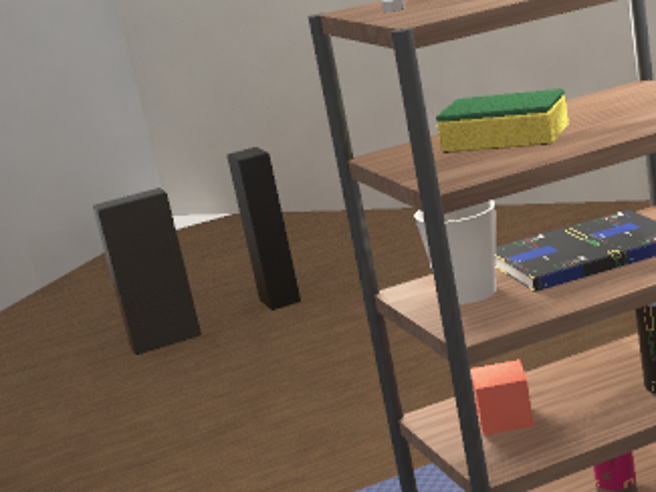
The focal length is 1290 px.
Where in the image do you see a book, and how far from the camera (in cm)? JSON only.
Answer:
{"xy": [586, 249], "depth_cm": 130.0}

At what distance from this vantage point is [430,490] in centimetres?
155.2

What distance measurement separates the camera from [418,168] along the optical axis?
1.09 meters

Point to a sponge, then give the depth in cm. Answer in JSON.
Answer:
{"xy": [503, 121], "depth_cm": 121.3}

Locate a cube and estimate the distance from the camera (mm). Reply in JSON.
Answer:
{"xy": [501, 398], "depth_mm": 1289}

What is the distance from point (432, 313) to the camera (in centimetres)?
125.2

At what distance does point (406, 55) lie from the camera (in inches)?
41.90
